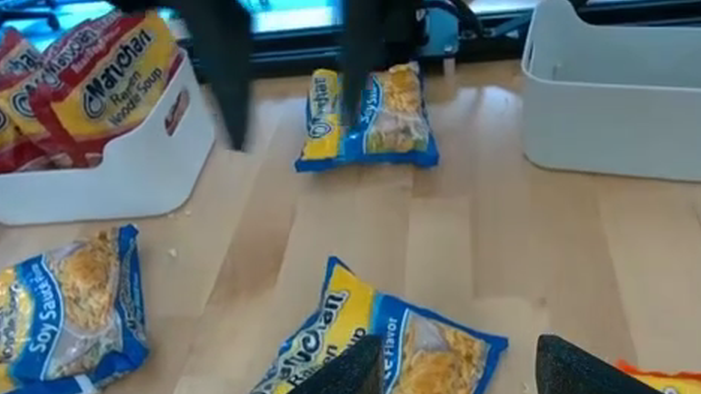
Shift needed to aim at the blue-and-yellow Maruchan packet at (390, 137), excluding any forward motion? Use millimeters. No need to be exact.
left 31 mm, then up 21 mm

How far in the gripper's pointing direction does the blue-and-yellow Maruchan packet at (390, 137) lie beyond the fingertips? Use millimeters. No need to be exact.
~316 mm

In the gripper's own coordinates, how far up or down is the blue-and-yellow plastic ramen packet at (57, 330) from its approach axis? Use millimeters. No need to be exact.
down 88 mm

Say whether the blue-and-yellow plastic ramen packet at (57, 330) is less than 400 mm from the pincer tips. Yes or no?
yes

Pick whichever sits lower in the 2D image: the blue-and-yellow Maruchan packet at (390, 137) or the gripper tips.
the gripper tips

